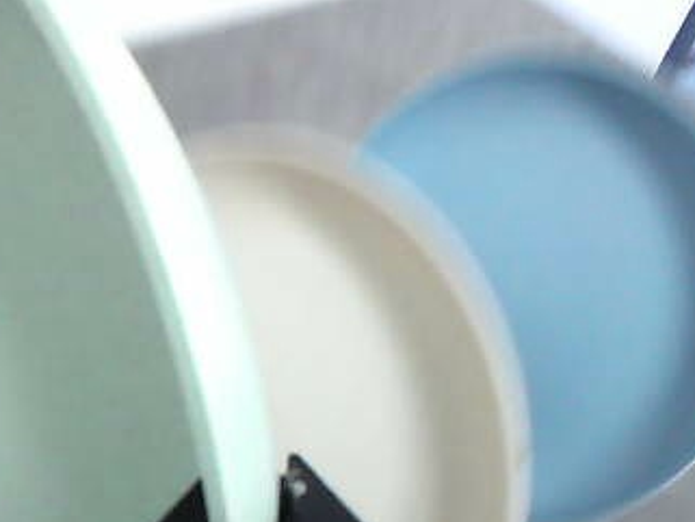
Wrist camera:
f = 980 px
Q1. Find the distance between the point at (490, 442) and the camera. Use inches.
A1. 11.3 inches.

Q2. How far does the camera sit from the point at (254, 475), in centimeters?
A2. 10.0 centimeters.

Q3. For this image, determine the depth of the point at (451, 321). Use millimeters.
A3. 292 millimeters.

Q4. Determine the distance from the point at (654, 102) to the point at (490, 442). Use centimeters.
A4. 19.7 centimeters.

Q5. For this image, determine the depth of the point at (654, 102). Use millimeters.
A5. 421 millimeters.

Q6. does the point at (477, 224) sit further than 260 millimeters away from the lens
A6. Yes.

